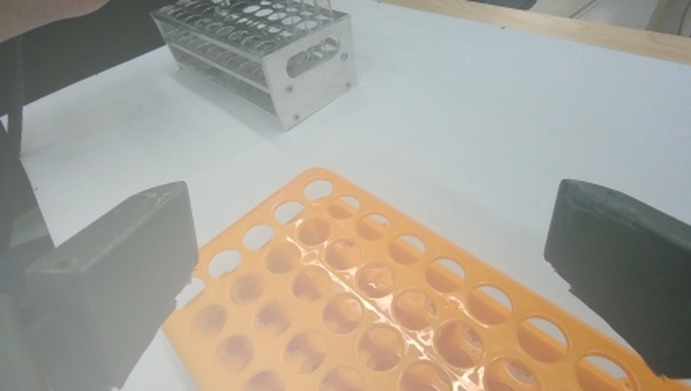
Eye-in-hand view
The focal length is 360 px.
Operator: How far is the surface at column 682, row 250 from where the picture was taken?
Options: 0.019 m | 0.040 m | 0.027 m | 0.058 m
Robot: 0.058 m
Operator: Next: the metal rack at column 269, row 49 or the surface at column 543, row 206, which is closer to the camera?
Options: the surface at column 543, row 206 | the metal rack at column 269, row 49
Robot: the surface at column 543, row 206
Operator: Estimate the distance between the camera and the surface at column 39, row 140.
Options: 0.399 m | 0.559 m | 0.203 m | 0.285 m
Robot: 0.399 m
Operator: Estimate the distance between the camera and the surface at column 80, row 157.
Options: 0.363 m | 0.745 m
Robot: 0.363 m
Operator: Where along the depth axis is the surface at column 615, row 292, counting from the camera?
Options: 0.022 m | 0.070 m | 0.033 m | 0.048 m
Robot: 0.070 m
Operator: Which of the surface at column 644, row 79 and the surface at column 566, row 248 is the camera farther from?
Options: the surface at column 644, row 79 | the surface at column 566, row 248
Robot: the surface at column 644, row 79
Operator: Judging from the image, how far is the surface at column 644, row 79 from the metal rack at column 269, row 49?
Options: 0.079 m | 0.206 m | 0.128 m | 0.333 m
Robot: 0.333 m
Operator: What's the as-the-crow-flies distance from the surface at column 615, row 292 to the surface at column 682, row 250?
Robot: 0.016 m
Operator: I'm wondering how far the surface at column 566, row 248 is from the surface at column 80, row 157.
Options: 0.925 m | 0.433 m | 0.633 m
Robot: 0.433 m
